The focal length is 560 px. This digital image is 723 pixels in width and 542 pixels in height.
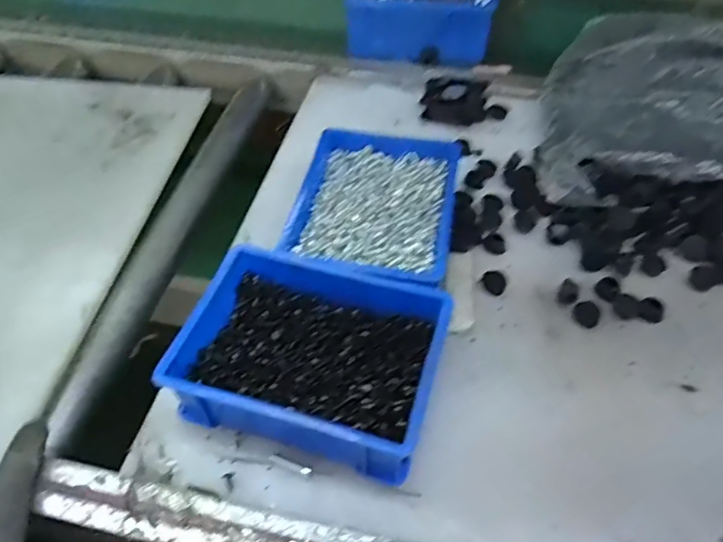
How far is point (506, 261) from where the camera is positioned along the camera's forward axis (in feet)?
1.83

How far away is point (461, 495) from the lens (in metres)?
0.41

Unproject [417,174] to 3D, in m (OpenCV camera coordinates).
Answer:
(0.057, -0.098, 0.583)

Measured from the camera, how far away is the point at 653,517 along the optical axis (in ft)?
1.33

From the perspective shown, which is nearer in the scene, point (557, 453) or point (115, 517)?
point (115, 517)

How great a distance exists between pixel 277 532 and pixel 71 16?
87.2 centimetres

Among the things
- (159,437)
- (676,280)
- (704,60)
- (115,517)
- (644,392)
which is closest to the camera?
(115,517)

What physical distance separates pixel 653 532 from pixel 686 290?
0.24 meters

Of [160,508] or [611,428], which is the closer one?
[160,508]

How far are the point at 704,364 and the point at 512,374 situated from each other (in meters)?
0.17

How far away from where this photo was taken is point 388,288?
0.46m

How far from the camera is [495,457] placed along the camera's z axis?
0.43m

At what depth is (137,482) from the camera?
408 mm

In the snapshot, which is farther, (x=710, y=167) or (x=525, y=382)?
(x=710, y=167)

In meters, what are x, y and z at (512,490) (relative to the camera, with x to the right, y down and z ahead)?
(0.113, 0.166, 0.419)

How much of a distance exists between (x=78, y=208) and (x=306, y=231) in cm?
27.1

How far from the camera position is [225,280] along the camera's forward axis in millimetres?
475

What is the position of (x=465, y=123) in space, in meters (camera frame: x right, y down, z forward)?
(0.124, -0.177, 0.685)

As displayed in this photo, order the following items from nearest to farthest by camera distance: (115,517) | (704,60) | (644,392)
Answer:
(115,517), (644,392), (704,60)

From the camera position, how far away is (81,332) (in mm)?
496

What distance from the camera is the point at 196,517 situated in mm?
392

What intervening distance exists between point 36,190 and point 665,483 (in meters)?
0.67

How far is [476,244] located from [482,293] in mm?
65
